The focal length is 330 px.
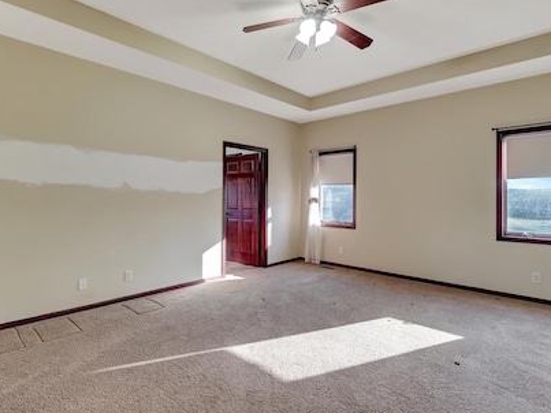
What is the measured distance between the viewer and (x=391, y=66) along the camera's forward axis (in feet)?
14.3

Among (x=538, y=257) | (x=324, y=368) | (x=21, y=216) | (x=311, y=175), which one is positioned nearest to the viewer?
(x=324, y=368)

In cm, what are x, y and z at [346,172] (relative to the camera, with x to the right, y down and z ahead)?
(120, -60, 593)

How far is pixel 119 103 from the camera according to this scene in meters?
3.69

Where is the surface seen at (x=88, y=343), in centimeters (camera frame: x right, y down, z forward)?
(-159, 115, 270)

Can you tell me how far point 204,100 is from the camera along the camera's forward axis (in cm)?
466

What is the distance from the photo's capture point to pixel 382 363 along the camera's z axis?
264 centimetres

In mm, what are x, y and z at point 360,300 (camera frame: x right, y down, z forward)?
(990, 1122, 4170)

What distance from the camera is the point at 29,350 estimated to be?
2510mm

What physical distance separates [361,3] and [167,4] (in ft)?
5.44

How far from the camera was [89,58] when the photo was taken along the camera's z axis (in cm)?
334

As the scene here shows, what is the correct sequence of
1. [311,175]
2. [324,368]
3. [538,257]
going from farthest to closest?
[311,175], [538,257], [324,368]

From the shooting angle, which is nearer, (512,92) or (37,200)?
(37,200)

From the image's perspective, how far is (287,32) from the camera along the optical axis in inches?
132

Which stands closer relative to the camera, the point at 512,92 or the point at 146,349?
the point at 146,349

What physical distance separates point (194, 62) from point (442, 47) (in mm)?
2787

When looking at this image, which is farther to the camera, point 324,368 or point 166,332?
point 166,332

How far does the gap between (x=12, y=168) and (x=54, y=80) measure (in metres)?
0.99

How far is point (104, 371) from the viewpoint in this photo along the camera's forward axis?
230 centimetres

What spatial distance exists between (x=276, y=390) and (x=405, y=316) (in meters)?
1.97

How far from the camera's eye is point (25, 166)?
297cm

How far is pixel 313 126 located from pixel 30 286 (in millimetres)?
5019

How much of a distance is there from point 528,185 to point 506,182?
22cm
